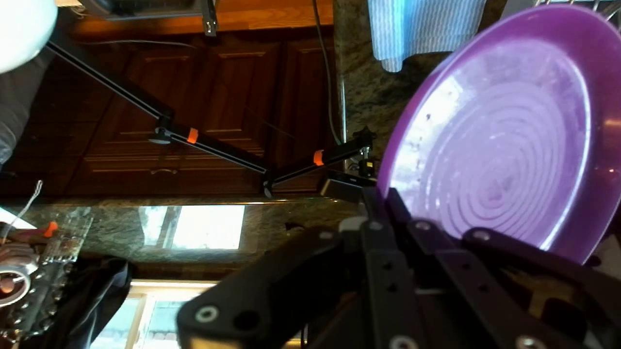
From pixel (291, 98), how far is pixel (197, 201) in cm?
51
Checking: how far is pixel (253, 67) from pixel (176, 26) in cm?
45
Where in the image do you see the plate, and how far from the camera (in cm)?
(499, 146), 19 cm
